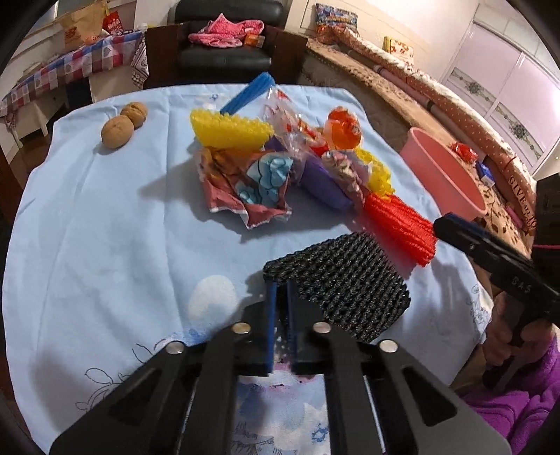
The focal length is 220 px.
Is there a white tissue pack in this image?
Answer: No
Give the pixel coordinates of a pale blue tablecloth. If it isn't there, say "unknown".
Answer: (105, 217)
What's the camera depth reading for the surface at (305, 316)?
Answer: 8.8cm
